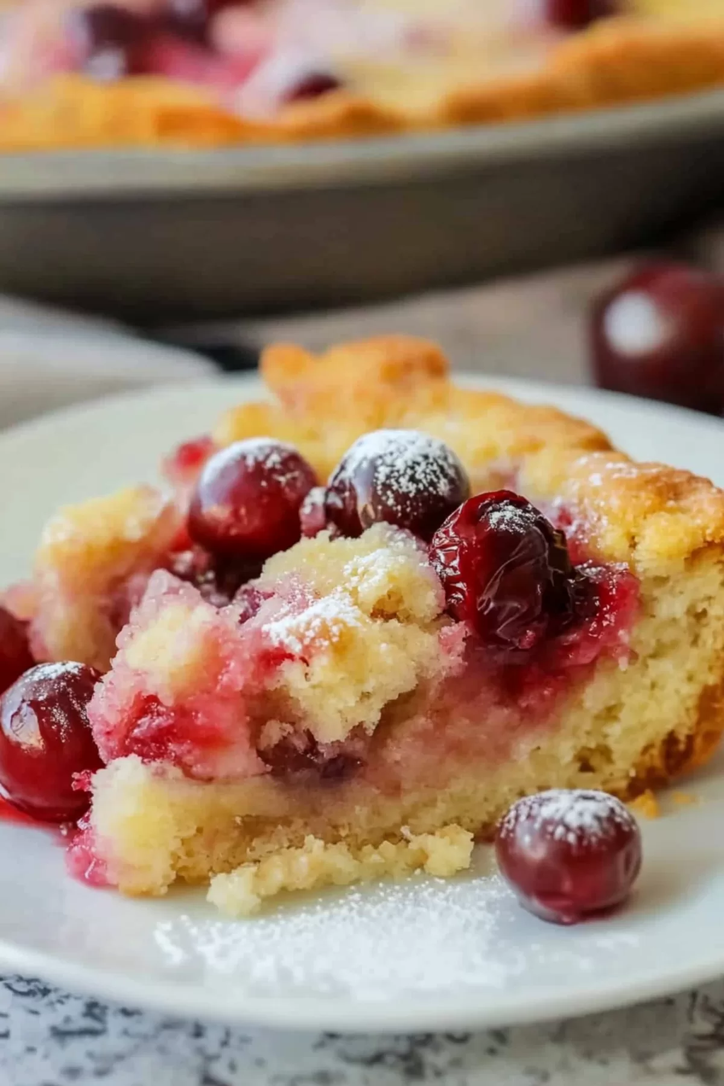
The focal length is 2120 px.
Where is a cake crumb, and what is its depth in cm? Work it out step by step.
Position in the image: (340, 868)
Edge pixels: (210, 890), (472, 844)
Size in pixels = √((472 − 210)² + (890 − 844)²) = 266 px
Actual size ≈ 3.5 cm
Depth = focal length × actual size / size in pixels = 2120 × 3.5 / 266 = 27.9 cm
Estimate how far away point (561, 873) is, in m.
0.260
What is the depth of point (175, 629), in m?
0.284
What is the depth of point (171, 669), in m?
0.279
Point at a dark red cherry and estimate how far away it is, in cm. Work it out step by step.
Position in the image: (505, 570)
Edge pixels: (466, 502), (543, 636)
Size in pixels = √((543 − 466)² + (636 − 502)²) = 155 px
Actual size ≈ 2.1 cm
Depth = focal length × actual size / size in pixels = 2120 × 2.1 / 155 = 28.7 cm
